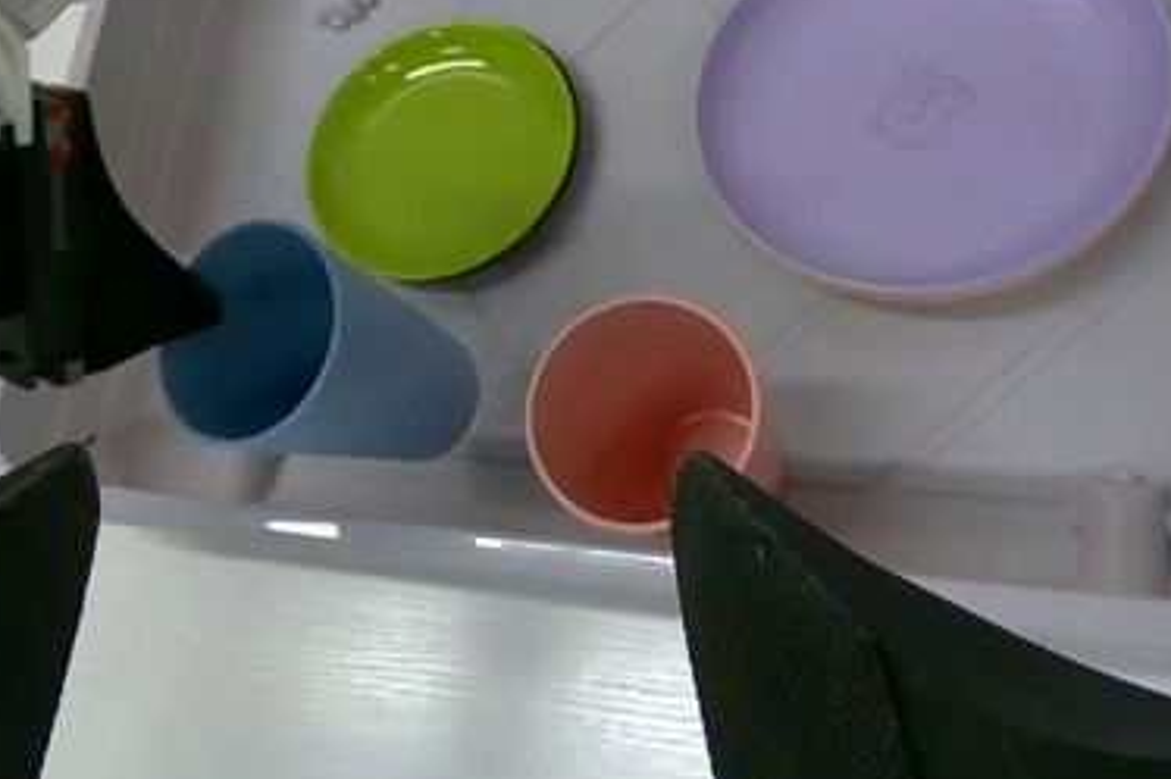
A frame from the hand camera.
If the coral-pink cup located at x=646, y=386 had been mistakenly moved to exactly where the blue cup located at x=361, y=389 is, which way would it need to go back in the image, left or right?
Right
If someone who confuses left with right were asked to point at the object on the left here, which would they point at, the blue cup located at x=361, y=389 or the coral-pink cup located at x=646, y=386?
The coral-pink cup
